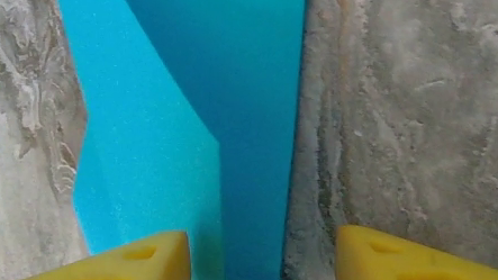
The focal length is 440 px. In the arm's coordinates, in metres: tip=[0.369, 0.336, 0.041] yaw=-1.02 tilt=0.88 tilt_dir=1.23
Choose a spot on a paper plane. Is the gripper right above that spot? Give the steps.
Paper plane: pixel (201, 38)
Spot straight below the gripper: (312, 237)
Offset right in the picture ≈ -0.028 m
Offset up in the picture ≈ 0.055 m
Picture right, in the arm's axes = (cos(yaw), sin(yaw)) = (cos(-1.02), sin(-1.02)) = (0.523, -0.852)
Picture up, in the arm's axes = (-sin(yaw), cos(yaw)) = (0.852, 0.523)
Move = offset right × picture right + offset up × picture up = -0.028 × (0.523, -0.852) + 0.055 × (0.852, 0.523) = (0.032, 0.053) m
Target = tip + move = (0.369, 0.336) + (0.032, 0.053) = (0.401, 0.389) m
Distance to move = √(0.032² + 0.053²) = 0.062 m
Lined up (within 0.02 m)? 0.062 ≥ 0.02, so no
